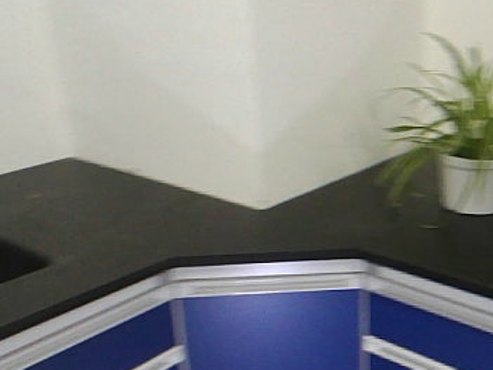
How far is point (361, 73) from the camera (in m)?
1.727
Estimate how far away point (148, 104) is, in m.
1.644
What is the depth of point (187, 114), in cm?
157.1
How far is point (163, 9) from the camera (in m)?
1.504
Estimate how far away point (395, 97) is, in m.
1.869
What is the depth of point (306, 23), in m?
1.524
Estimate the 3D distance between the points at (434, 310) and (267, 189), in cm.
48.8
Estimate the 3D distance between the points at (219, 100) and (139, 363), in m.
0.584
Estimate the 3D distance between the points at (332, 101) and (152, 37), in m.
0.433
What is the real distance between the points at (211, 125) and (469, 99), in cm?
56.9
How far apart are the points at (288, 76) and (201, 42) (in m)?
0.195
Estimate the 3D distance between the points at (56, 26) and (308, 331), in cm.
105.2
